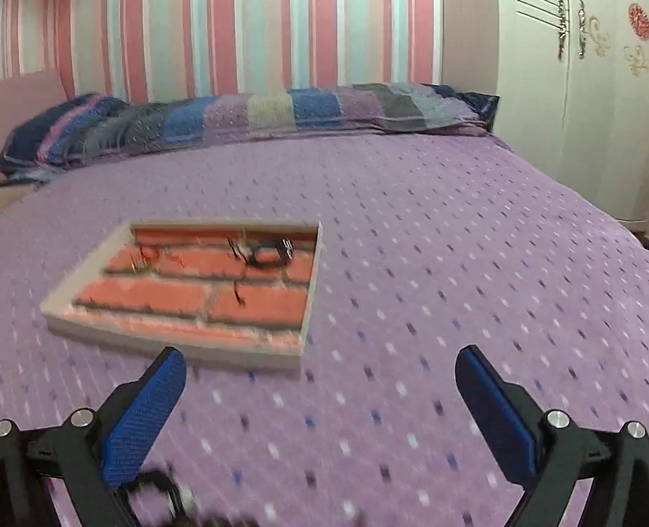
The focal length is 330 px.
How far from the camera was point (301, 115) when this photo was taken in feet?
3.504

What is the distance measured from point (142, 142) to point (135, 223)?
74.7 centimetres

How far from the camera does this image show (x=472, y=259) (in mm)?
431

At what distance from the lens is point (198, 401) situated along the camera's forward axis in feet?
0.823

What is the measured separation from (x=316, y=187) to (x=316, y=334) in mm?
401

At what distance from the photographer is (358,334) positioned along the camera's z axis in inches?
12.89

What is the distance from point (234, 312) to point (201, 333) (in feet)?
0.149

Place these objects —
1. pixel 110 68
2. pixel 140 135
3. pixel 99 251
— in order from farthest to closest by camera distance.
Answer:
pixel 110 68, pixel 140 135, pixel 99 251

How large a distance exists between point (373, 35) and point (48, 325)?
1800mm

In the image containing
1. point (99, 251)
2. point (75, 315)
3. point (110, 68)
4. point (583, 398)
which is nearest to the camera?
point (583, 398)

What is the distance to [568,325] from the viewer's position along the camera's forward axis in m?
0.304

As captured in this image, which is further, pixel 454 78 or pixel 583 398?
pixel 454 78

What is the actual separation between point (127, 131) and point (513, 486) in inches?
55.51

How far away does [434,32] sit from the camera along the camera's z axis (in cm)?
139.7

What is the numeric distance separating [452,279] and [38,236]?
2.661ft

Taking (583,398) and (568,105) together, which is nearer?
(583,398)

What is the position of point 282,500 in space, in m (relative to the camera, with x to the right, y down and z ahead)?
(-0.028, 0.163, 0.182)

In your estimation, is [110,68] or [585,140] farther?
[110,68]

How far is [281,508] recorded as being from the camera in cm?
17.6

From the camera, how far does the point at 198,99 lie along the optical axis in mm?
1345

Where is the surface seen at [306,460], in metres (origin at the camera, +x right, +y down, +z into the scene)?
(-0.012, 0.144, 0.210)

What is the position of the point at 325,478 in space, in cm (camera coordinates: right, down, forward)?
(0.1, 15.2, 19.7)

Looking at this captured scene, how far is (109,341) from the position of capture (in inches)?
11.33
